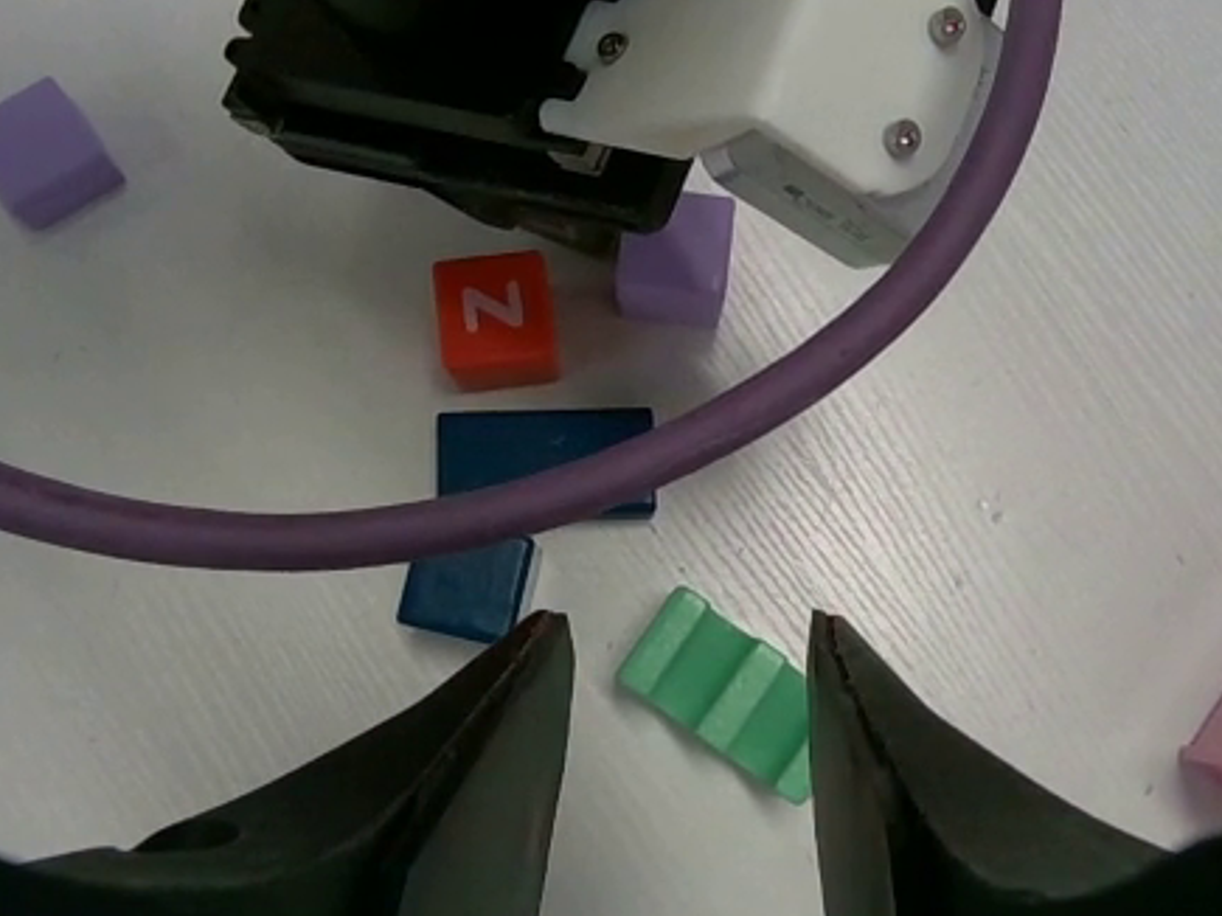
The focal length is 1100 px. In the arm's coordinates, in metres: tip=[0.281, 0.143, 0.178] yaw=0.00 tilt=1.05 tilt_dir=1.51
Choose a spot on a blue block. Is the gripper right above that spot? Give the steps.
Blue block: pixel (512, 445)
Where the gripper would land: (656, 668)
Gap right in the picture ≈ -0.040 m
Gap up in the picture ≈ 0.061 m
Picture right, in the arm's axes = (cos(yaw), sin(yaw)) = (cos(0.00), sin(0.00)) = (1.000, 0.000)
Picture up, in the arm's axes = (-sin(yaw), cos(yaw)) = (0.000, 1.000)
Move = gap right × picture right + gap up × picture up = -0.040 × (1.000, 0.000) + 0.061 × (0.000, 1.000) = (-0.040, 0.061) m
Target = tip + move = (0.281, 0.143) + (-0.040, 0.061) = (0.241, 0.204) m
Distance to move = √((-0.040)² + 0.061²) = 0.073 m
Lined up (within 0.02 m)? 0.073 ≥ 0.02, so no
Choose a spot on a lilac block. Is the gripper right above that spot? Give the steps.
Lilac block: pixel (37, 150)
Where the gripper would land: (656, 668)
Gap right in the picture ≈ -0.174 m
Gap up in the picture ≈ 0.142 m
Picture right, in the arm's axes = (cos(yaw), sin(yaw)) = (cos(0.00), sin(0.00)) = (1.000, 0.000)
Picture up, in the arm's axes = (-sin(yaw), cos(yaw)) = (0.000, 1.000)
Move = gap right × picture right + gap up × picture up = -0.174 × (1.000, 0.000) + 0.142 × (0.000, 1.000) = (-0.174, 0.142) m
Target = tip + move = (0.281, 0.143) + (-0.174, 0.142) = (0.107, 0.285) m
Distance to move = √((-0.174)² + 0.142²) = 0.225 m
Lined up (within 0.02 m)? 0.225 ≥ 0.02, so no
